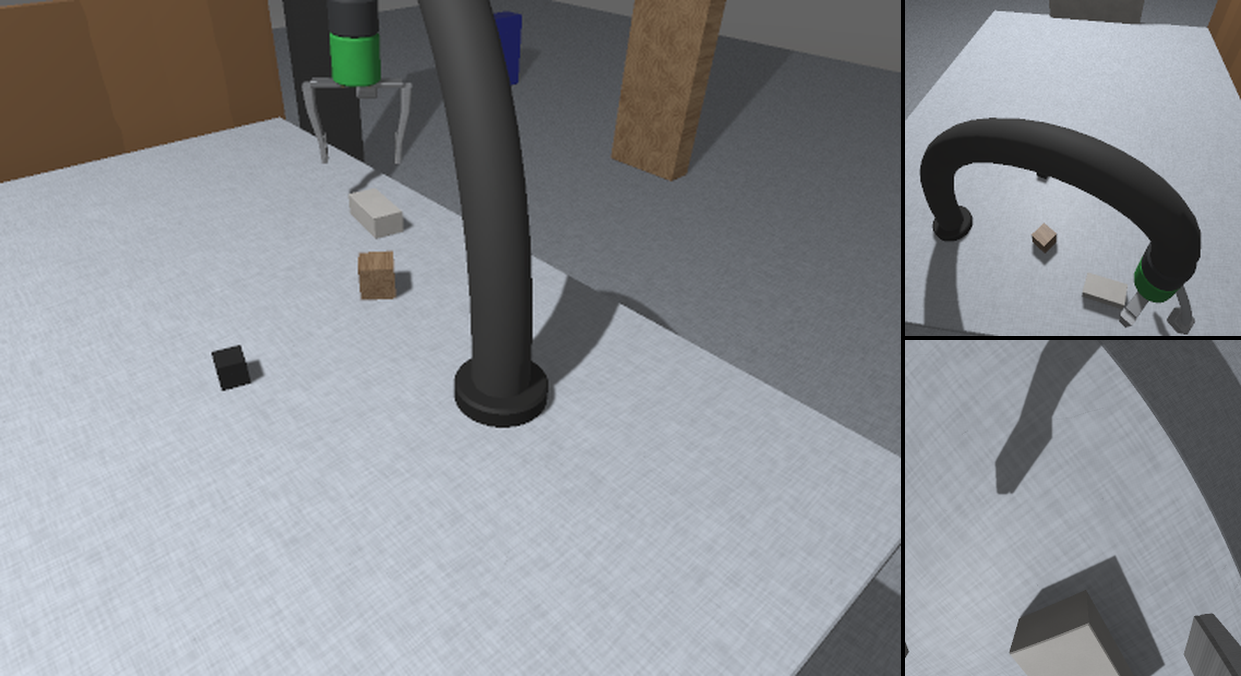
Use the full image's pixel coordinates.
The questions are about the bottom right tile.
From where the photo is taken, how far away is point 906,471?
13.1 centimetres

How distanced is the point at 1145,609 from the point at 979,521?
0.332ft

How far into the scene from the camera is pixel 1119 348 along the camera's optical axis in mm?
775

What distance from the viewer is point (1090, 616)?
0.124 meters

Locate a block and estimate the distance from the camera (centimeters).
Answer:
(1078, 666), 12.0 centimeters

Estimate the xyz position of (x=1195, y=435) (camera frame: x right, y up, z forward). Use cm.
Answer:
(38.7, 23.8, 83.0)

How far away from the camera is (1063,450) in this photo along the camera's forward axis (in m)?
0.130

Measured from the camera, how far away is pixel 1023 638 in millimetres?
126

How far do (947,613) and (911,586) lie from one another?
0.027 m

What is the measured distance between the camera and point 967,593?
14.6 cm

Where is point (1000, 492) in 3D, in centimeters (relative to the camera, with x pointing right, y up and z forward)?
(-3.5, 0.8, 13.4)

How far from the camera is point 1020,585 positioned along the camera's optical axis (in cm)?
14.5

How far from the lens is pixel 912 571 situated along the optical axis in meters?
0.143

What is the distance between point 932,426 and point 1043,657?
0.125 metres

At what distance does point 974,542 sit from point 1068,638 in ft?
0.222
